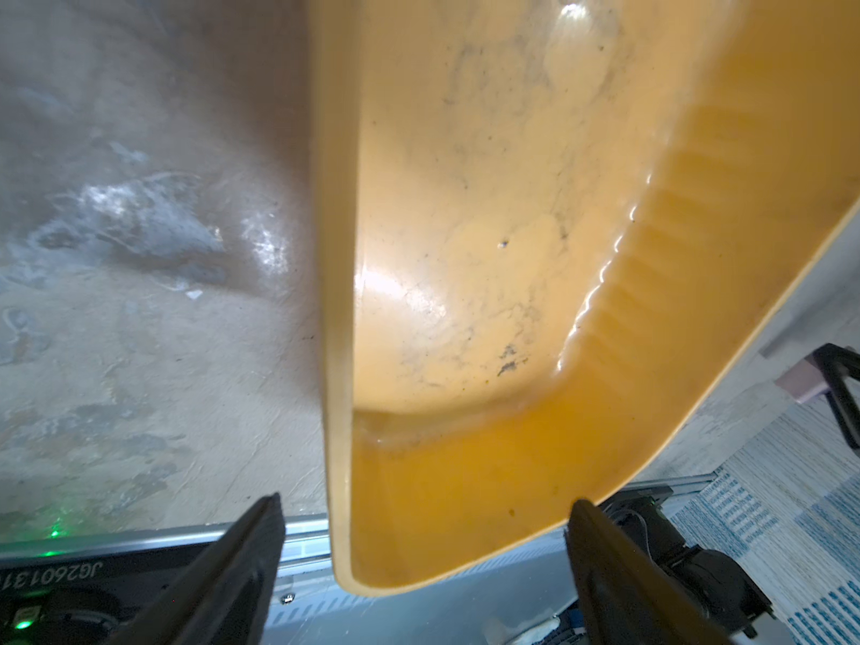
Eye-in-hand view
[request] Is the yellow tub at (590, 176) higher or lower than the gripper's aim point in the wrist camera, and by what distance? I need it in centimetres. Just the number. Count up as positive.
[reply] 6.9
[request] sideways move needed to align with the yellow tub? I need it in centimetres. Just the number. Positive means left.
[reply] -6.3
[request] how far till the fingertips are even with the yellow tub
I need it in centimetres. Just the number.
[reply] 9.0
